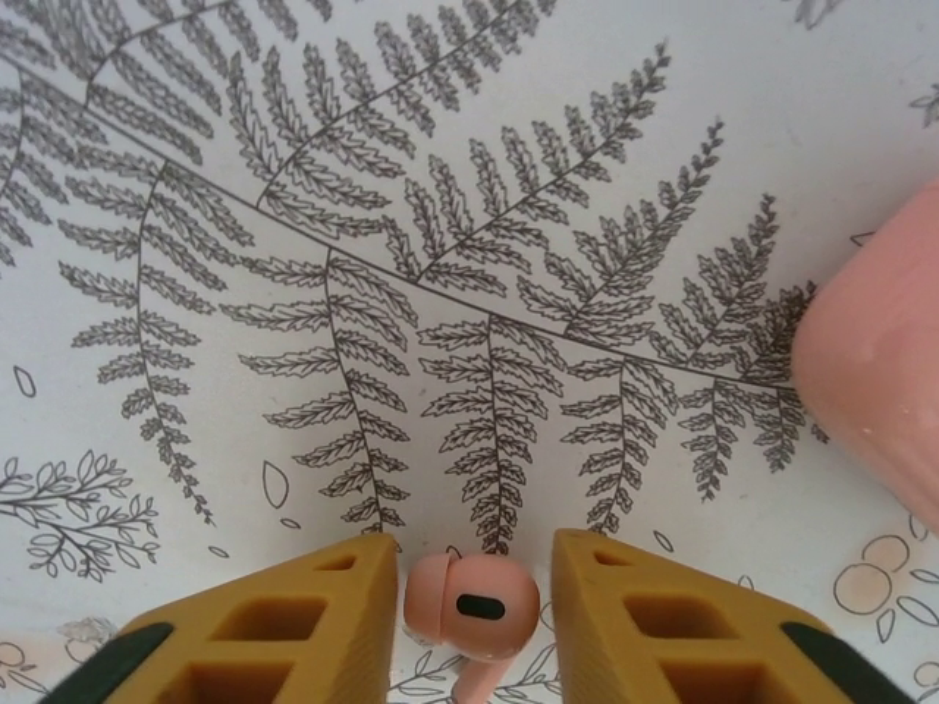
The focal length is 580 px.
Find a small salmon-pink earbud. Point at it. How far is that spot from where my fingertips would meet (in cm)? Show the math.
Where the fingertips would meet: pixel (474, 561), depth ≈ 9.4 cm
Small salmon-pink earbud: pixel (477, 602), depth ≈ 8.9 cm
Ahead = object depth − fingertip depth = 8.9 − 9.4 = -0.5 cm
Right of the fingertips ≈ 0.0 cm
Down from the fingertips ≈ 0.5 cm
Straight-line distance = √(ahead² + right² + down²) = √((-0.5)² + 0.0² + 0.5²) = 0.7 cm
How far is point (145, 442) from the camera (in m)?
0.090
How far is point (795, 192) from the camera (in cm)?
8.1
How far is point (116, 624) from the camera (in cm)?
9.9
